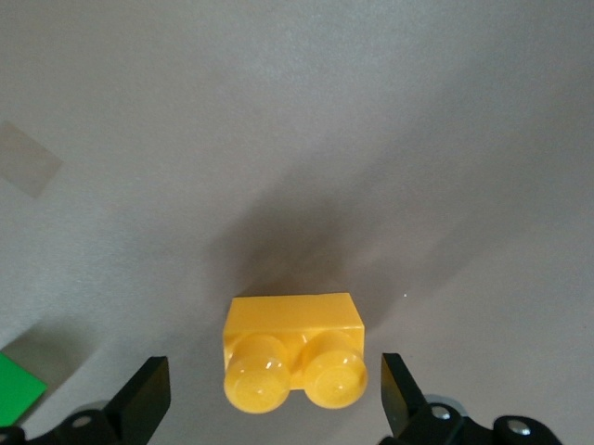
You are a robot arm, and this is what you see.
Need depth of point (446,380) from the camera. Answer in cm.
20.9 cm.
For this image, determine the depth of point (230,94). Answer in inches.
6.6 in.
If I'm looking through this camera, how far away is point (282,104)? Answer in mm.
170 mm.
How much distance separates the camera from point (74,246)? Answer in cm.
17.6 cm.
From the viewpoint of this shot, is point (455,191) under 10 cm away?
No.
